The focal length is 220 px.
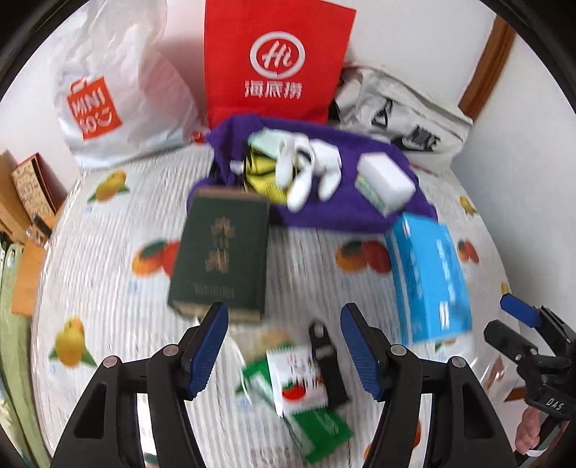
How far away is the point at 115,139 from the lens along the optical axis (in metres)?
0.224

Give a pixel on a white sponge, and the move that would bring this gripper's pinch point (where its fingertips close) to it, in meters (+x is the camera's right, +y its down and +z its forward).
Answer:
(387,178), offset (0.142, -0.134, 0.138)

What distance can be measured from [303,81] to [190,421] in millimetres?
485

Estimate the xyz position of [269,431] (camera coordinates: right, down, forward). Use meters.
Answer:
(-0.015, 0.172, 0.159)

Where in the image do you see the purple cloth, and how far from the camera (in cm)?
(338,201), 30.6 cm

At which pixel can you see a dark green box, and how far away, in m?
[221,255], 0.175 m

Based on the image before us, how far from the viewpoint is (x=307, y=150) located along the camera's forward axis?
24.2 cm

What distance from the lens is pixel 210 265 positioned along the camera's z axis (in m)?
0.169

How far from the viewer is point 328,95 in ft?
1.056

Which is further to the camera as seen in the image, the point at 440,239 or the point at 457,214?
the point at 457,214

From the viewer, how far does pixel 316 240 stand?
273mm

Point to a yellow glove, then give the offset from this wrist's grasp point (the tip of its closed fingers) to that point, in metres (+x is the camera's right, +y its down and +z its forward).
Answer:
[260, 176], offset (-0.029, -0.125, 0.132)

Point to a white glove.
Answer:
[309,166]

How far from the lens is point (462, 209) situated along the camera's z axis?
15.22 inches

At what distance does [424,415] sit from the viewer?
0.572 feet

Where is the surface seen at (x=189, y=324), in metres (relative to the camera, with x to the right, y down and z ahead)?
(-0.096, 0.075, 0.200)

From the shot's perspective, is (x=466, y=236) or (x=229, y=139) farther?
(x=466, y=236)

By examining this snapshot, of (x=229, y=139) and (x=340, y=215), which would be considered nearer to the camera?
(x=340, y=215)

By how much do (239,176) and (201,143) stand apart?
148mm

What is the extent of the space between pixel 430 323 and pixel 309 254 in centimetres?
15.9

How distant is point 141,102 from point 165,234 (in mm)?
189

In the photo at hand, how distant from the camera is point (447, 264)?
0.215m
